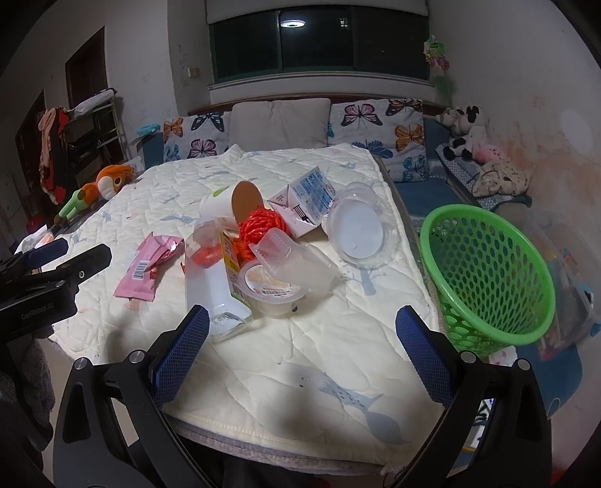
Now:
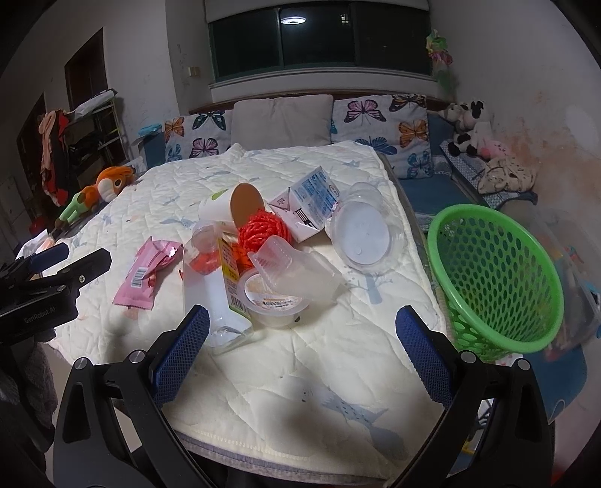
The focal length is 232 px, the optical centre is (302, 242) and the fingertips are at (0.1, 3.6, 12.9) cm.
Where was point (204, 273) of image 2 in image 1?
[205, 266]
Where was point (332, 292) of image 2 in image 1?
[328, 284]
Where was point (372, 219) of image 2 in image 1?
[366, 216]
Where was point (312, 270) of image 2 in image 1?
[309, 260]
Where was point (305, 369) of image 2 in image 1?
[302, 356]
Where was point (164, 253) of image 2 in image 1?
[165, 248]
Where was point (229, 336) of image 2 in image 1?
[230, 323]
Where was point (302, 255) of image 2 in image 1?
[300, 247]
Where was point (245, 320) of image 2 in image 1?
[245, 307]
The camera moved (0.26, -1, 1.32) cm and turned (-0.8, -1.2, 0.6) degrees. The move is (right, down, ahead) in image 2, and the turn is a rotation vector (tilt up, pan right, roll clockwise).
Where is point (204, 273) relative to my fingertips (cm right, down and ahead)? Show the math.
Match in image 1: (205, 266)
Lens distortion: small
Without the rotation = (205, 266) rotated by (0.8, 1.2, -0.6) degrees = (211, 264)
Parallax in y = 264 - 273 = -9 px, too small to triangulate
Depth ≈ 25.5 cm
Right of the camera ≈ -11.6 cm
Down from the camera ≈ 3.7 cm
Offset = (right, down, depth) - fingertips = (-11.6, 3.7, 25.5) - (0.1, 3.6, 12.9) = (-11.7, 0.1, 12.6) cm
If I closed now, would that point be between the fingertips? no
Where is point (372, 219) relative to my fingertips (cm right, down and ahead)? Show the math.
Match in image 1: (366, 216)
Lens distortion: small
Without the rotation = (366, 216) rotated by (0.8, 1.2, -0.6) degrees = (371, 212)
Parallax in y = 212 - 219 = -7 px, too small to triangulate
Depth ≈ 27.1 cm
Right of the camera ≈ 8.5 cm
Down from the camera ≈ -2.8 cm
Offset = (right, down, depth) - fingertips = (8.5, -2.8, 27.1) - (0.1, 3.6, 12.9) = (8.4, -6.4, 14.2) cm
If I closed now, would that point be between the fingertips? no
